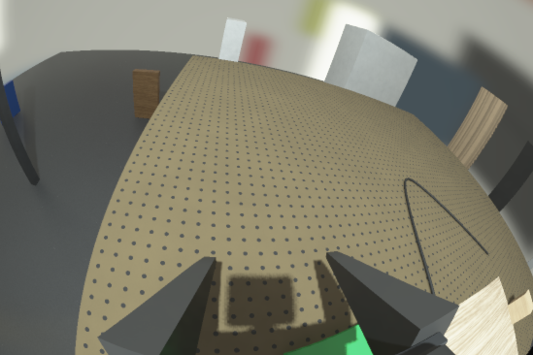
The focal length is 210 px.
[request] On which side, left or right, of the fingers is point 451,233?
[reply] Right.
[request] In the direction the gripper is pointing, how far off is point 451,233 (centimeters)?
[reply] 8.5 cm.
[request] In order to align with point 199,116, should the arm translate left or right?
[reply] Left.
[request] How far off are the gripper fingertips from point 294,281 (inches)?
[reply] 1.6 in.
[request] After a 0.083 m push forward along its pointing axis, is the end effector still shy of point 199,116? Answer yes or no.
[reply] Yes.
